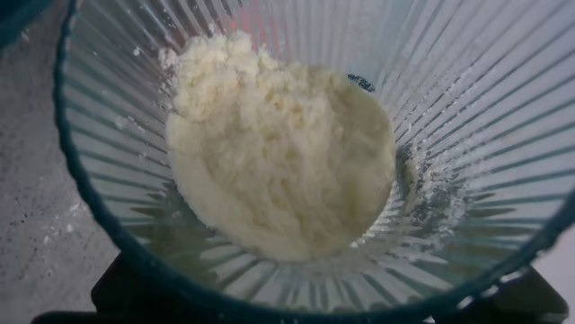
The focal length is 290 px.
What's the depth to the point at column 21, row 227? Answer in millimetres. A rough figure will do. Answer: 186
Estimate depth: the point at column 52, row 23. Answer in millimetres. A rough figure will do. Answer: 171
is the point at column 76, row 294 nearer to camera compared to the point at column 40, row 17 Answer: No.
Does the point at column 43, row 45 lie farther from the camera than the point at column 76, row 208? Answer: No.
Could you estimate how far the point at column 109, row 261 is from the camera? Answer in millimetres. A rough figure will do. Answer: 283
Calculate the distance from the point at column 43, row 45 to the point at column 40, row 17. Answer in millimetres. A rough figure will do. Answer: 15
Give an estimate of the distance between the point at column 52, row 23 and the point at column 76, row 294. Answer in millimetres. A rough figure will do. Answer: 218
